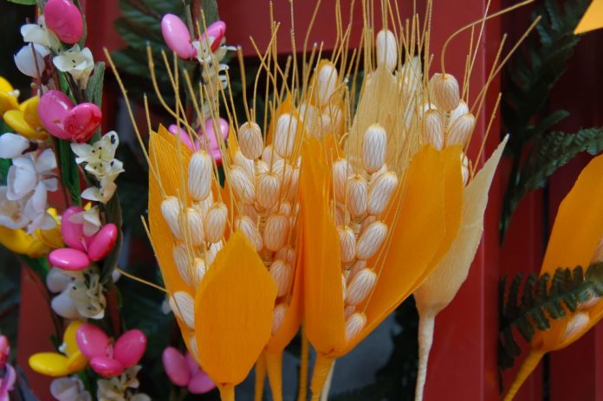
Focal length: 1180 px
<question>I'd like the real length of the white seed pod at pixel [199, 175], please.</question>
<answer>0.8 inches</answer>
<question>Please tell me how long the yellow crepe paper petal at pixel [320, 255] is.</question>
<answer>3.5 inches</answer>
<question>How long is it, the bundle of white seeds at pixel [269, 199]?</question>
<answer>3.4 inches</answer>
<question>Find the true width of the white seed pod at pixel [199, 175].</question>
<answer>0.4 inches</answer>
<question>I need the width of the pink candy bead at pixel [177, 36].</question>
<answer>0.5 inches</answer>
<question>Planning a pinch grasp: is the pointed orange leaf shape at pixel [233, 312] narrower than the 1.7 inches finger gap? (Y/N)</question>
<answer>Y</answer>
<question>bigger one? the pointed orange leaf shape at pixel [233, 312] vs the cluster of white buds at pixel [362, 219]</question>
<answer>The cluster of white buds</answer>
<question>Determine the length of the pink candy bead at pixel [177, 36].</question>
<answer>0.9 inches</answer>
